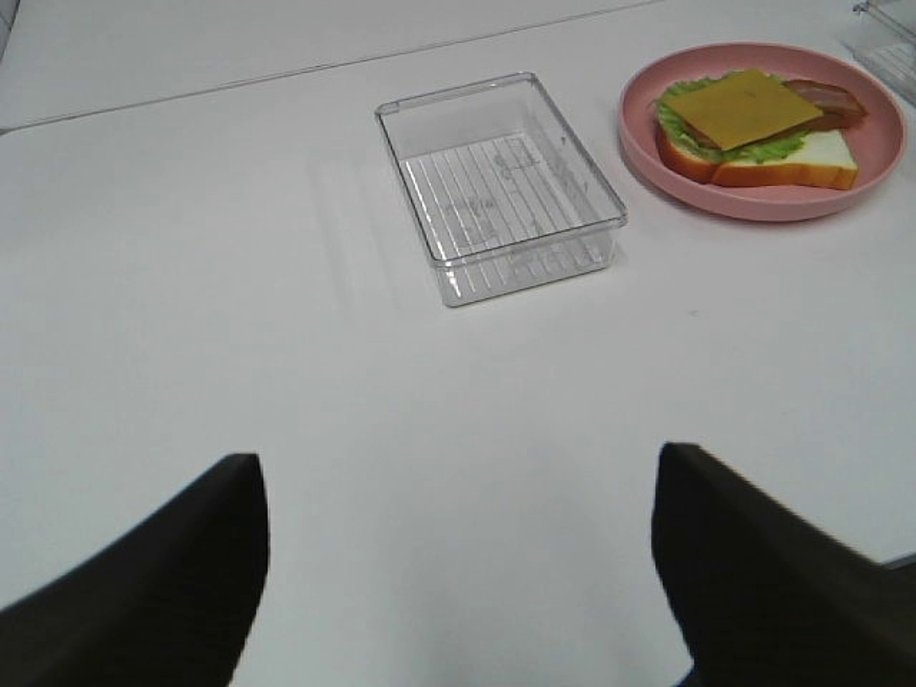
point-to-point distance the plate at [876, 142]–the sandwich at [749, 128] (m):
0.101
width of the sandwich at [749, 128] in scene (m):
0.134
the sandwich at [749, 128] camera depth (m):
0.530
